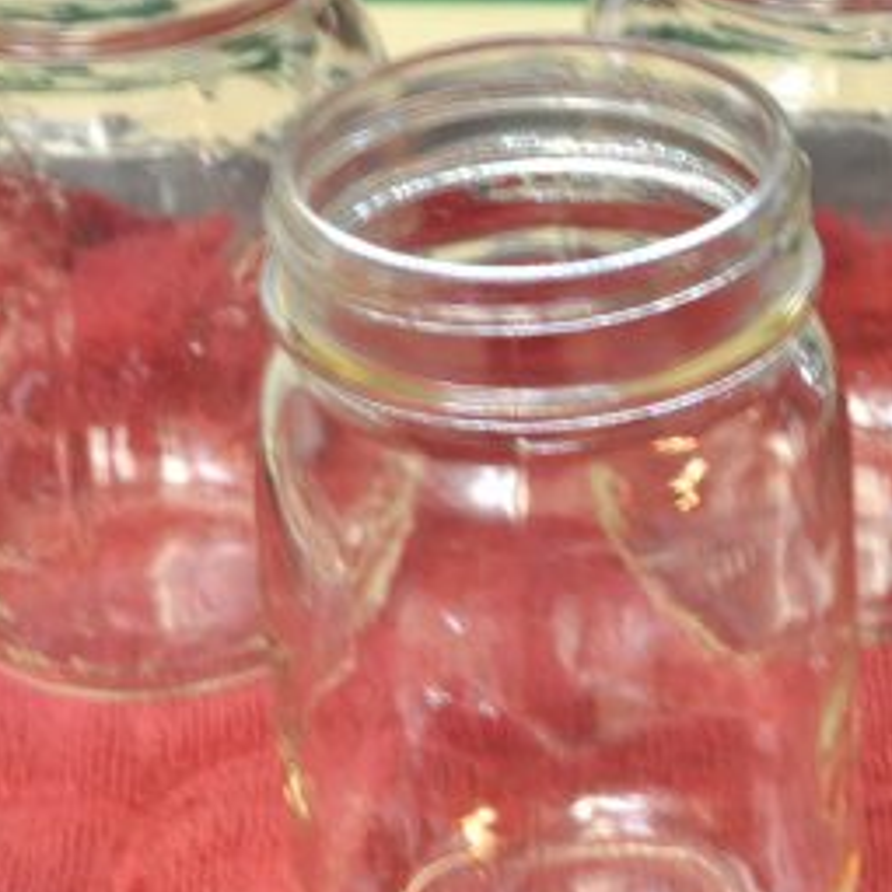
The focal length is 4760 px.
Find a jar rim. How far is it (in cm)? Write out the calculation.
Pixel: (466, 64)
Opposite edges: (278, 162), (795, 148)
Span in the image = √((795 − 278)² + (162 − 148)²) = 517 px
Physical span ≈ 6.8 cm
Depth = focal length × physical span / span in the image = 4760 × 6.8 / 517 = 62.6 cm
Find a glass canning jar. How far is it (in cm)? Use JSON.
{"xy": [82, 190], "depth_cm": 72.3}
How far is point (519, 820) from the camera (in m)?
0.679
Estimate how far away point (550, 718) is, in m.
0.682
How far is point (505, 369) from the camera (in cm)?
60.4
